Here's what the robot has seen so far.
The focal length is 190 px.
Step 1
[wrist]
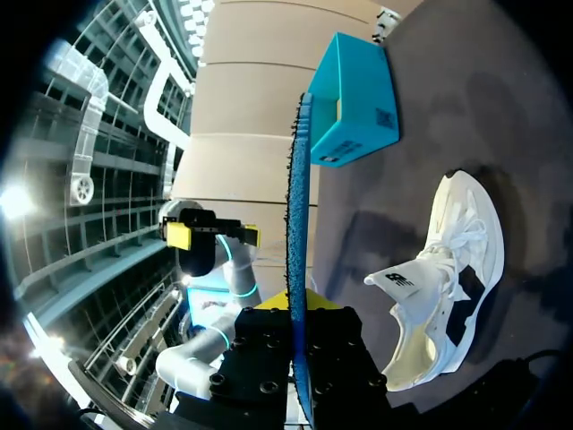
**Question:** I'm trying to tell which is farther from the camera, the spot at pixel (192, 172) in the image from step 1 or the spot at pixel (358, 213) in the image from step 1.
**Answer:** spot at pixel (192, 172) in the image from step 1

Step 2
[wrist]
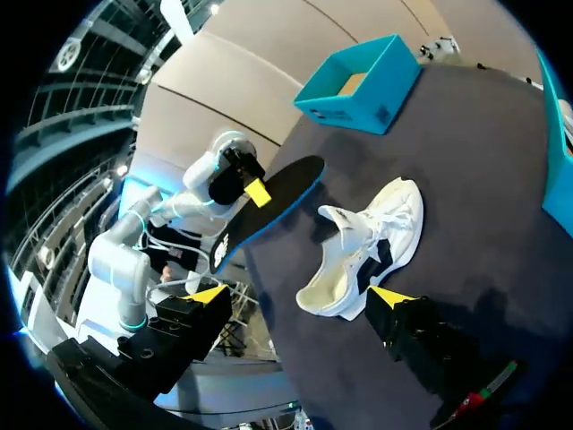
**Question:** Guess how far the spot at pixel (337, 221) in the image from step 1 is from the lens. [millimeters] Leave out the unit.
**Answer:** 668

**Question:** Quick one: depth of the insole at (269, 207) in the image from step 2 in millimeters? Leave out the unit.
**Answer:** 250

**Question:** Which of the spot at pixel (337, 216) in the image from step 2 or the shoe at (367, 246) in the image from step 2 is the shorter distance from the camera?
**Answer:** spot at pixel (337, 216) in the image from step 2

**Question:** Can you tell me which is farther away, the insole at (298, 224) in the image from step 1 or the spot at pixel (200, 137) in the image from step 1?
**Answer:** spot at pixel (200, 137) in the image from step 1

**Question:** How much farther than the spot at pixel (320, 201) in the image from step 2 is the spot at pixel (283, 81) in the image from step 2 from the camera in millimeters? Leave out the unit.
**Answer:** 932

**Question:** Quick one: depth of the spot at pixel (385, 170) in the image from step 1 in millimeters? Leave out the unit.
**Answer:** 391

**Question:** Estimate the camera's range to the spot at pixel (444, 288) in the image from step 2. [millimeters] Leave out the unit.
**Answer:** 216

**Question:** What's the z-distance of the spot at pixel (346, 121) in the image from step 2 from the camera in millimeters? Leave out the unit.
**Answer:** 479

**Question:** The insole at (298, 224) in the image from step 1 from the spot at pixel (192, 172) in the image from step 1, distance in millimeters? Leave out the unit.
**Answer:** 1792

